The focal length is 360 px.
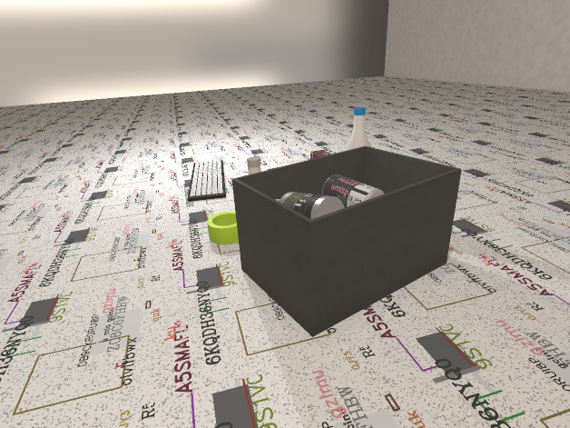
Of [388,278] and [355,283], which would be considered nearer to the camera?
[355,283]

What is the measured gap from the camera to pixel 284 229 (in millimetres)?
600

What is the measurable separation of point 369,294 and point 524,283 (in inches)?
12.89

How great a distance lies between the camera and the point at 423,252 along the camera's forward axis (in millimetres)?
738

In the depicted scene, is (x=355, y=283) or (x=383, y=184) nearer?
(x=355, y=283)

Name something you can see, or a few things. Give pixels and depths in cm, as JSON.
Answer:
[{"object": "keyboard", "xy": [207, 181], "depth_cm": 135.2}]

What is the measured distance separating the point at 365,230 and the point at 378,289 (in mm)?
147

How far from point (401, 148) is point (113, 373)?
4.952 feet

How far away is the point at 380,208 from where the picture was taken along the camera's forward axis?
2.008 feet

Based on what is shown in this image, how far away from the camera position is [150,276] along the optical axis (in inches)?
31.81

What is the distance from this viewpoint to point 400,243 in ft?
2.236

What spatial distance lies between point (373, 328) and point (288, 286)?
0.543 ft

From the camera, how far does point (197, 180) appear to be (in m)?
1.368

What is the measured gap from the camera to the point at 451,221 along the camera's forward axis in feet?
2.500

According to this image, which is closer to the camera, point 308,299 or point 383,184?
point 308,299

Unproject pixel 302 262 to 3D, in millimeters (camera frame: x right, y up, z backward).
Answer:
(29, -78, -580)

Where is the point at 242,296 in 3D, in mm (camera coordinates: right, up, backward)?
(-86, -169, -729)

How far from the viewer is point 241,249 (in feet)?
2.572
